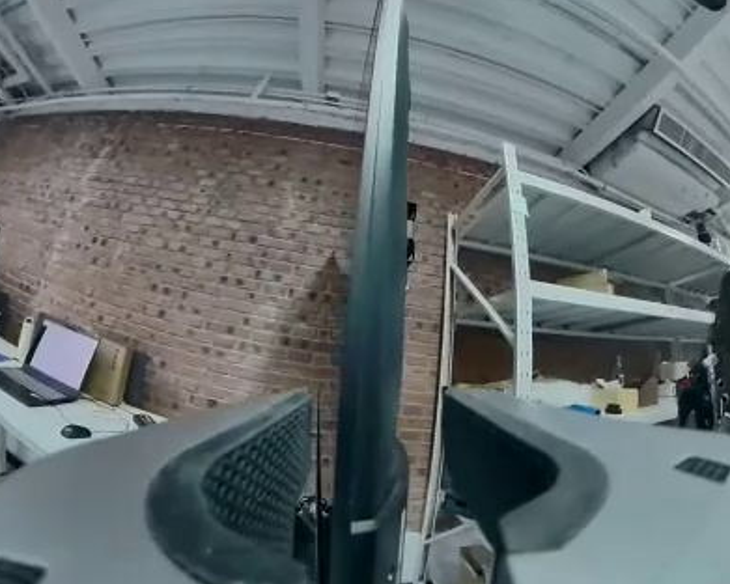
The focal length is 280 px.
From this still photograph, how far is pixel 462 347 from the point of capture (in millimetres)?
1354

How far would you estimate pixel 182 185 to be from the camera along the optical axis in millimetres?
1420

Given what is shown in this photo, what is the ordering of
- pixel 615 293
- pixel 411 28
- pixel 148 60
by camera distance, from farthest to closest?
pixel 148 60, pixel 411 28, pixel 615 293

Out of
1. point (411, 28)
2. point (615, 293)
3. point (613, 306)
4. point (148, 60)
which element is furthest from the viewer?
point (148, 60)

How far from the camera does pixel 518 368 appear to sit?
714 millimetres

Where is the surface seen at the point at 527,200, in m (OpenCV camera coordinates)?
(0.651, -0.355, 0.985)

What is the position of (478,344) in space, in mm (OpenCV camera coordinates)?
(572, 274, 1366)

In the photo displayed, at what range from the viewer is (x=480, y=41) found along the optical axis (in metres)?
1.157

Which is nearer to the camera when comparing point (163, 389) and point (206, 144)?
point (163, 389)

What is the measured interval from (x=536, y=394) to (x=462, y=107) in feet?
6.003

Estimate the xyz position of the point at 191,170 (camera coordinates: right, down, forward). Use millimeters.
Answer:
(-1050, -698, 1444)

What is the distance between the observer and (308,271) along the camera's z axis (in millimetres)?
1397

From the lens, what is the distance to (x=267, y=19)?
1.181 metres

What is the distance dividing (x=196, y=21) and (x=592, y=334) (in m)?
3.165

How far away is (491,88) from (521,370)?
175.7 centimetres

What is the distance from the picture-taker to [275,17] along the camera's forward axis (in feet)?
3.844

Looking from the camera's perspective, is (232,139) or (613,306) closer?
(613,306)

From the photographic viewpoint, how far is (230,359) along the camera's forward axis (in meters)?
1.268

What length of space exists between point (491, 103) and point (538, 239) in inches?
41.35

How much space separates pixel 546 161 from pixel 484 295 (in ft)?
3.499

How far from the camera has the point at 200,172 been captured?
1.450 m

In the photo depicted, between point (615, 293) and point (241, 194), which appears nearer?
point (615, 293)

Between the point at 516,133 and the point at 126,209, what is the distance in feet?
8.923
